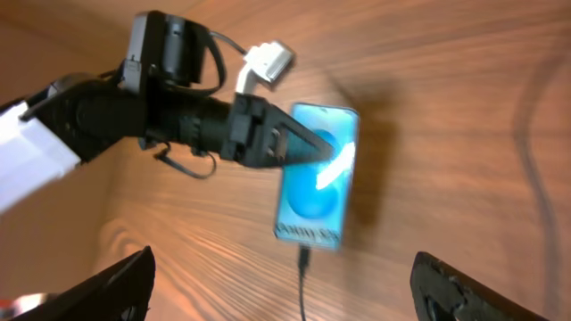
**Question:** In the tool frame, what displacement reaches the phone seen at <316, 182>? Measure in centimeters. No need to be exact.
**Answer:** Right 3 centimetres, down 7 centimetres, forward 19 centimetres

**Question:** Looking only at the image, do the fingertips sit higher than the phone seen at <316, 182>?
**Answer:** No

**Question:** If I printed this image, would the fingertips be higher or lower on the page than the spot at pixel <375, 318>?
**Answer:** Higher

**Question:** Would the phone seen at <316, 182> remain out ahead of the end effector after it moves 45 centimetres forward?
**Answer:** No

